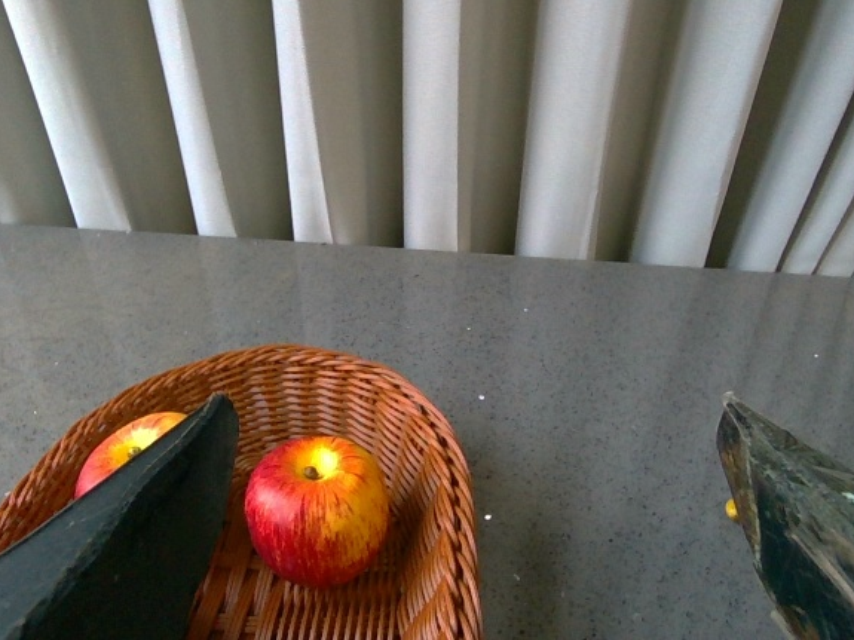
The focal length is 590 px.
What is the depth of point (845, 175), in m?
0.588
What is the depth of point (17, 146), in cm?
69.8
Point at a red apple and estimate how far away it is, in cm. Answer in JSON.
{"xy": [315, 508], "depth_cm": 28.1}
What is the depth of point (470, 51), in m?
0.565
